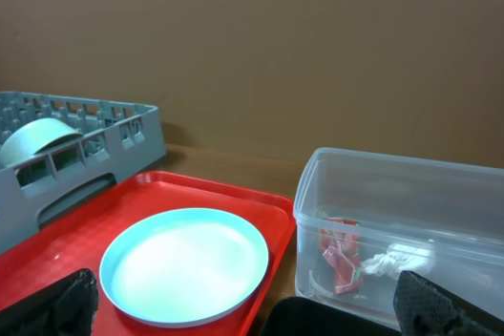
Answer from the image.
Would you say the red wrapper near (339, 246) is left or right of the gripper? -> Going by the photo, right.
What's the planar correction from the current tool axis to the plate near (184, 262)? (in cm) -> The alignment correction needed for the plate near (184, 262) in gripper coordinates is 7.3cm left and 17.7cm down.
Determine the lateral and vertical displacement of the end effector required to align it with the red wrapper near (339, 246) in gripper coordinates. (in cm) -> It's 8.2cm right and 10.4cm down in the gripper's frame.
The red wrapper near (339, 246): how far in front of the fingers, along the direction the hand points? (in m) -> The red wrapper near (339, 246) is 0.151m ahead.
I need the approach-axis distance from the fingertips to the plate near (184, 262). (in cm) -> Around 21.2cm forward.
